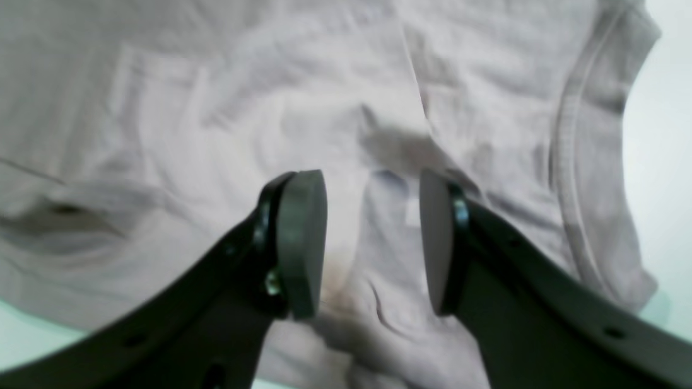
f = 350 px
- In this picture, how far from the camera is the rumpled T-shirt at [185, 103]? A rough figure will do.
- 23 centimeters
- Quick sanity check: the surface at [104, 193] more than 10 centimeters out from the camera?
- yes
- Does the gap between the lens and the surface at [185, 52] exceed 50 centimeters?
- no
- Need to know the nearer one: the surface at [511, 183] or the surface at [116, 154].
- the surface at [511, 183]
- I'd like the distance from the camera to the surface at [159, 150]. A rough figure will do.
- 22 centimeters
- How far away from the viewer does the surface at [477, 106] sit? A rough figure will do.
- 20 centimeters
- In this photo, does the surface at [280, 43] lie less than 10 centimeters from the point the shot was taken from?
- no
